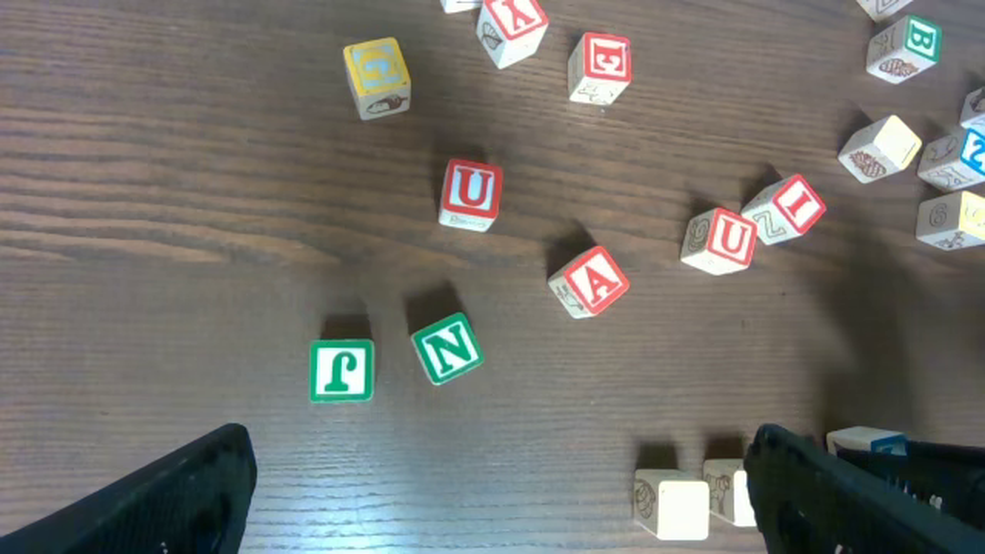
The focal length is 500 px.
Answer true or false: the green-bordered airplane cube at pixel x=447, y=345 is to the left of the red-bordered cube at pixel x=601, y=63.
true
To make the green-bordered airplane cube at pixel x=447, y=345's bounding box enclose the red-bordered cube at pixel x=601, y=63 as well, do you extend it on the left or right side?
right
